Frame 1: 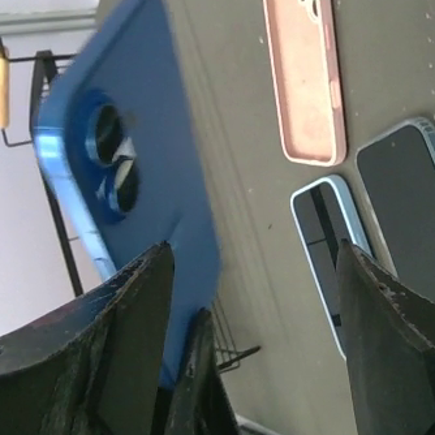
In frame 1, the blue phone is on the left.
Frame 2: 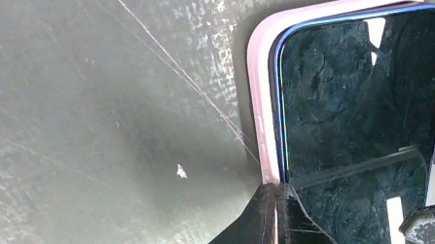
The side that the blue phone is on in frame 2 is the right.
